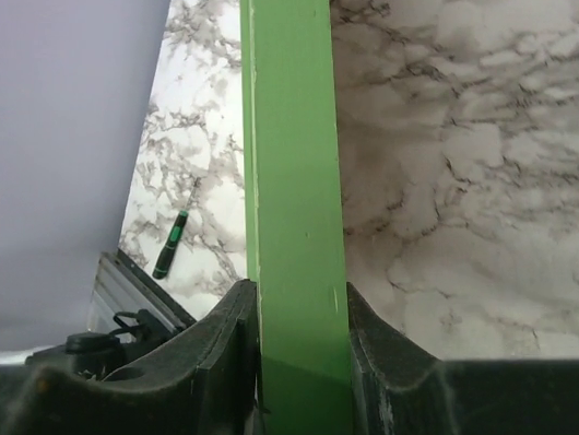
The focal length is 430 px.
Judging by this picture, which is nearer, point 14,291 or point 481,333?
point 481,333

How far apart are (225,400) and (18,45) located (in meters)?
0.678

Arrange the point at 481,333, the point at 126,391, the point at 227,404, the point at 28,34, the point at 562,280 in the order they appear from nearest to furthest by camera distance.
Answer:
the point at 126,391 < the point at 227,404 < the point at 562,280 < the point at 481,333 < the point at 28,34

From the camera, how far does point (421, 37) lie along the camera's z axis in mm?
323

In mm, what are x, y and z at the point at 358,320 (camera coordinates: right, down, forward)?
(17, 26, 106)

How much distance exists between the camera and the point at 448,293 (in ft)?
0.932

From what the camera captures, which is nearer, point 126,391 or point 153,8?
point 126,391

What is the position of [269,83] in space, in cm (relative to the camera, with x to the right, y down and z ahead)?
(-0.5, -3.7, 12.2)

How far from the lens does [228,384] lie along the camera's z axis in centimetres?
9.9

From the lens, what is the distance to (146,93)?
72.7 centimetres

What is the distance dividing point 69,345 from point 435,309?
0.380 m

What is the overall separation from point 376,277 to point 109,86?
559 mm

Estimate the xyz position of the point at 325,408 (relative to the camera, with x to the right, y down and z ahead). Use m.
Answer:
(0.009, 0.049, 0.108)

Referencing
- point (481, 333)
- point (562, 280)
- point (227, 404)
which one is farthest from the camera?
point (481, 333)

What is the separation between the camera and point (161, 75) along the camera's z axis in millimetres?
655

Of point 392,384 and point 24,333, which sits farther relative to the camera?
point 24,333

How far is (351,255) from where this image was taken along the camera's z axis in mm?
350

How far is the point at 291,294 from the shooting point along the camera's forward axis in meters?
0.112

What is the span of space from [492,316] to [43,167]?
0.654 metres

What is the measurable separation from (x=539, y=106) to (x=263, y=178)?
21.7 centimetres

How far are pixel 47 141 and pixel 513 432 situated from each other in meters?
0.742

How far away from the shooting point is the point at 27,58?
24.34 inches

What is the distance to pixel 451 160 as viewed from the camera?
0.293m
